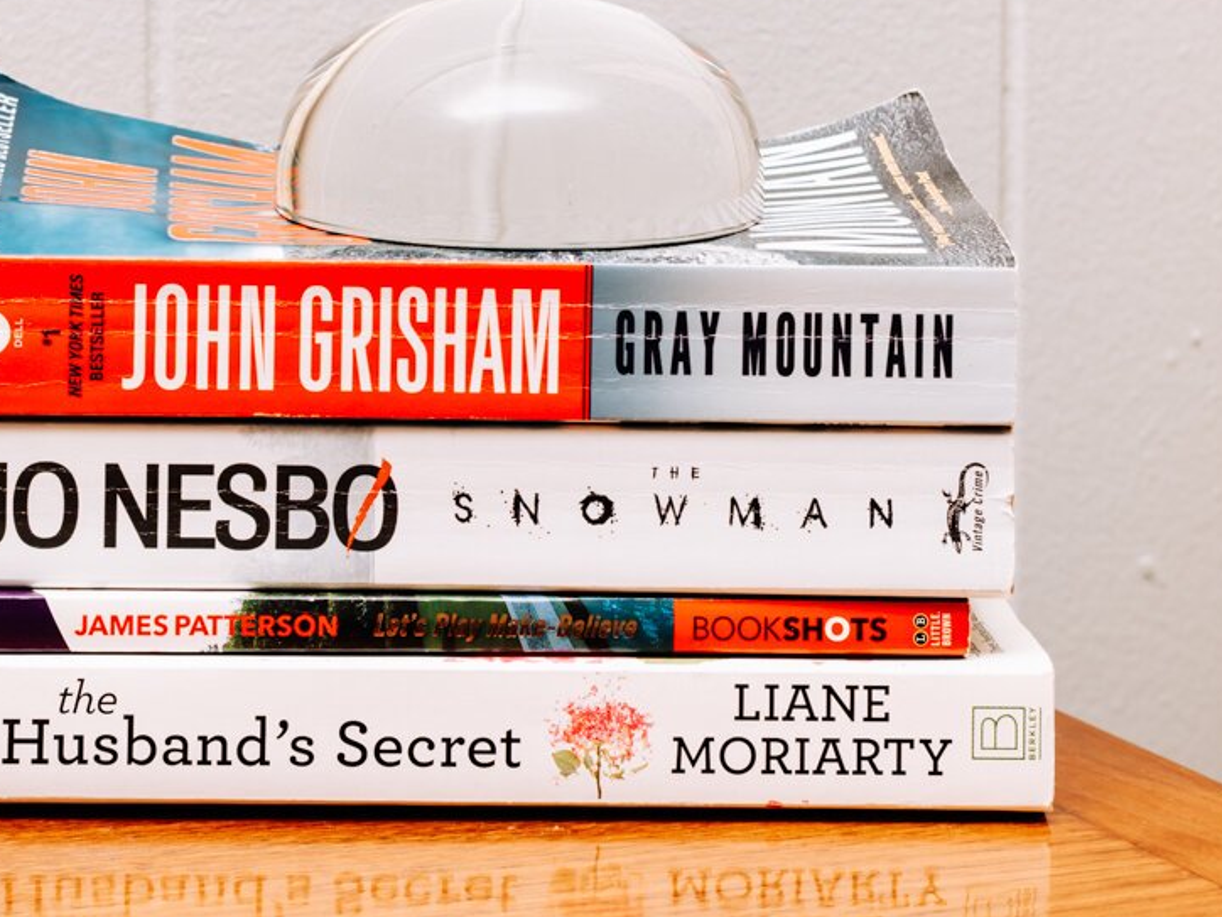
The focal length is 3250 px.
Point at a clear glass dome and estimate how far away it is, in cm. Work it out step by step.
Pixel: (522, 130)
Endpoints: (289, 130), (753, 135)
Size in the image = √((753 - 289)² + (135 - 130)²) = 464 px
Physical size ≈ 8.4 cm
Distance = focal length × physical size / size in the image = 3250 × 8.4 / 464 = 58.8 cm
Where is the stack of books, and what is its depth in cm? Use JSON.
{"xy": [448, 497], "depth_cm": 56.9}
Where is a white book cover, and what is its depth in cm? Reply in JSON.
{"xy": [437, 718], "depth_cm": 56.8}
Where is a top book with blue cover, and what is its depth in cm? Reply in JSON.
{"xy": [454, 326], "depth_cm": 56.5}
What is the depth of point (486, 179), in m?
0.583
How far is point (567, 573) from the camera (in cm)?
57.1
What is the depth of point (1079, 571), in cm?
78.9
